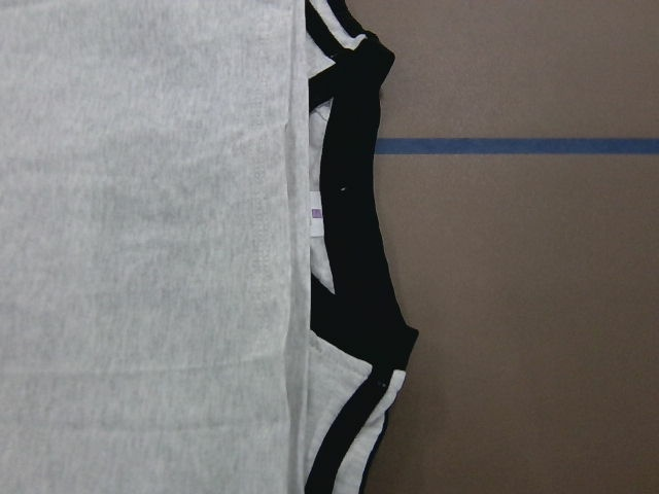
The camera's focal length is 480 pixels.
Am I right that the spot at (72, 341) is closer to the camera than the spot at (169, 37), or not? Yes or no? Answer: yes
So which is further, the spot at (261, 70) or the spot at (123, 360)? Answer: the spot at (261, 70)
I'd like the distance from the camera to the spot at (347, 173). Report lengths in cm. Answer: 25.7 cm
Compute the depth of the spot at (310, 247) in camera coordinates. Report lengths in cm. Answer: 24.6 cm
distance from camera to the spot at (324, 78)? Report lengths in cm. Answer: 27.5 cm
